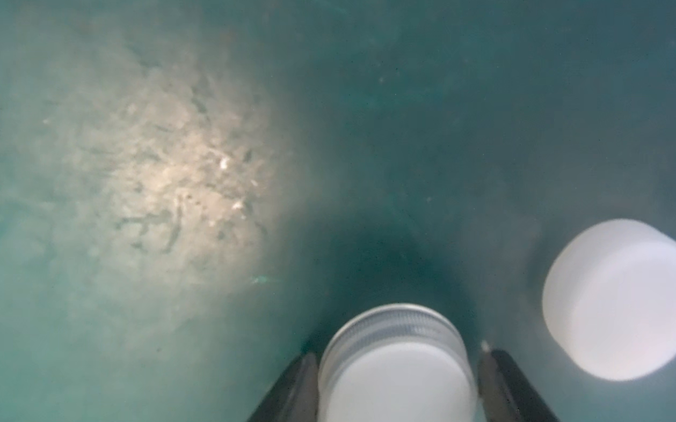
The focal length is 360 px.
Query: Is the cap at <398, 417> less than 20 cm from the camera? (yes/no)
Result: Yes
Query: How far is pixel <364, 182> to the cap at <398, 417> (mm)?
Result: My estimate is 51 mm.
